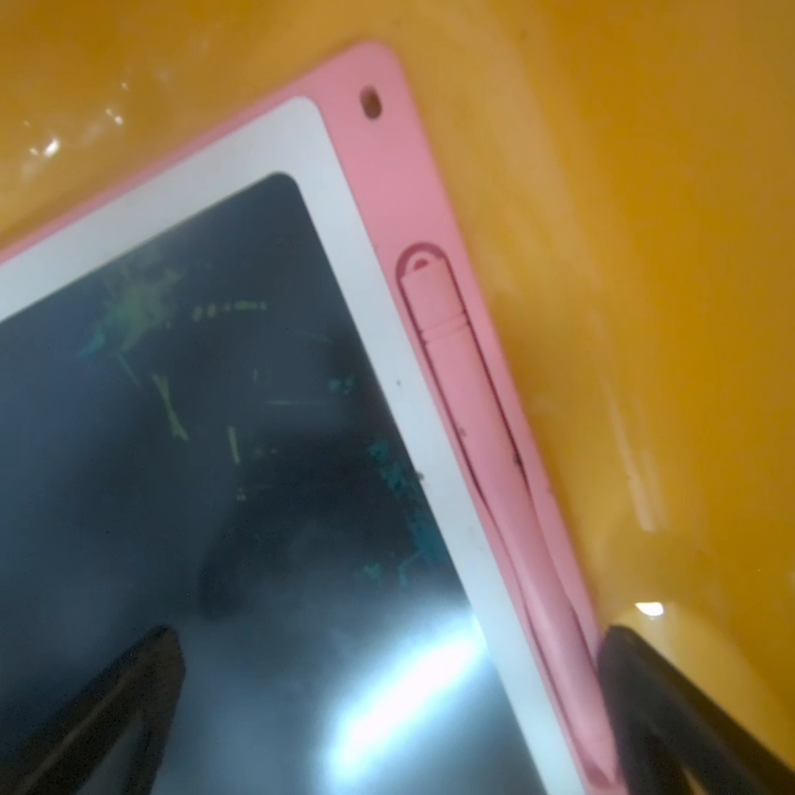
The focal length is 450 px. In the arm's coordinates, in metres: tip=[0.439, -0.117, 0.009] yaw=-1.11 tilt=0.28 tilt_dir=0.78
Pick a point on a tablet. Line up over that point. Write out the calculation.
Tablet: pixel (195, 423)
Where the gripper would land: (402, 644)
Gap right in the picture ≈ -0.042 m
Gap up in the picture ≈ 0.045 m
Picture right, in the arm's axes = (cos(yaw), sin(yaw)) = (cos(-1.11), sin(-1.11)) = (0.445, -0.896)
Picture up, in the arm's axes = (-sin(yaw), cos(yaw)) = (0.896, 0.445)
Move = gap right * picture right + gap up * picture up = -0.042 * (0.445, -0.896) + 0.045 * (0.896, 0.445) = (0.022, 0.058) m
Target = tip + move = (0.439, -0.117) + (0.022, 0.058) = (0.461, -0.059) m
Distance to move = sqrt(0.022^2 + 0.058^2) = 0.062 m
Lined up before moving (within 0.02 m)? 0.062 >= 0.02, so no
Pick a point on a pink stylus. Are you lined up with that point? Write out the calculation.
Pink stylus: pixel (438, 313)
Where the gripper would land: (402, 644)
Gap right in the picture ≈ 0.007 m
Gap up in the picture ≈ 0.067 m
Picture right, in the arm's axes = (cos(yaw), sin(yaw)) = (cos(-1.11), sin(-1.11)) = (0.445, -0.896)
Picture up, in the arm's axes = (-sin(yaw), cos(yaw)) = (0.896, 0.445)
Move = gap right * picture right + gap up * picture up = 0.007 * (0.445, -0.896) + 0.067 * (0.896, 0.445) = (0.063, 0.024) m
Target = tip + move = (0.439, -0.117) + (0.063, 0.024) = (0.502, -0.093) m
Distance to move = sqrt(0.063^2 + 0.024^2) = 0.067 m
Lined up (within 0.02 m)? 0.067 >= 0.02, so no
